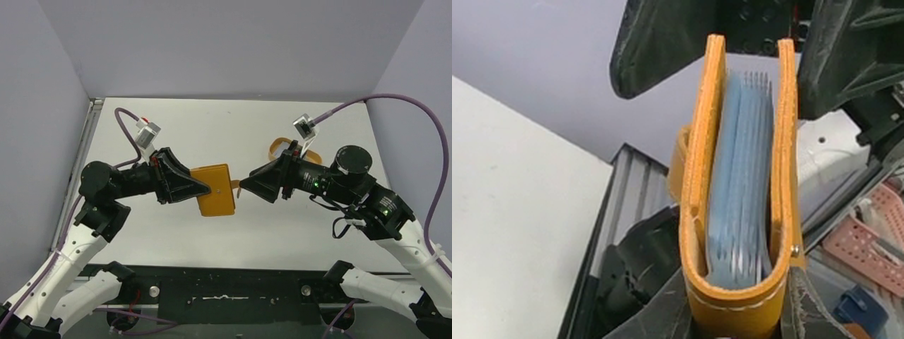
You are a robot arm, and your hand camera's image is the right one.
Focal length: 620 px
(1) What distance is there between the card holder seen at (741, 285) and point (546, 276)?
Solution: About 58.9 cm, straight-line.
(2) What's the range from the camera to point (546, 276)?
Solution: Estimated at 66.0 cm.
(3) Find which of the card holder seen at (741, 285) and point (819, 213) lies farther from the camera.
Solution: Point (819, 213) sits farther back.
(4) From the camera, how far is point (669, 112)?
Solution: It's roughly 86.8 cm from the lens.
